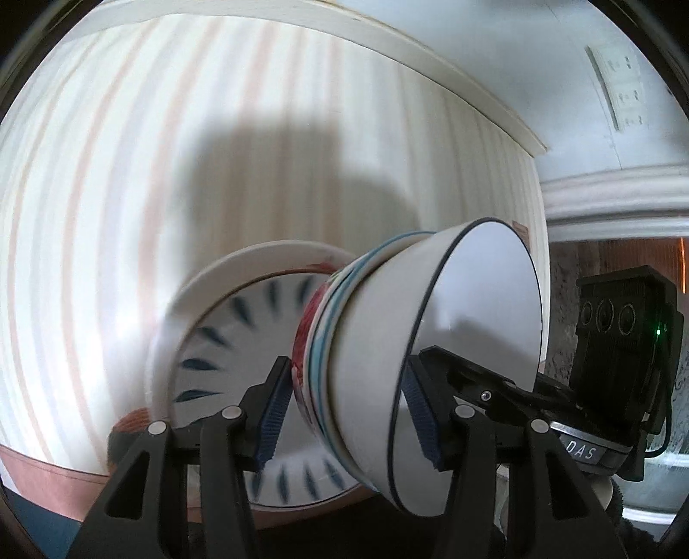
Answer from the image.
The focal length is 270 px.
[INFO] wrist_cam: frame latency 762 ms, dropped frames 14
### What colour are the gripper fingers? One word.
Black

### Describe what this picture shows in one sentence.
A black gripper has its fingers around a tilted stack of bowls above a patterned plate on a striped surface.

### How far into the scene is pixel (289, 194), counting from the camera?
about 18.6 cm

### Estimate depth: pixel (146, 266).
about 13.9 cm

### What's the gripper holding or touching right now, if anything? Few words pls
a stack of bowls

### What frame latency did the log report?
The log reported a frame latency of 762 ms.

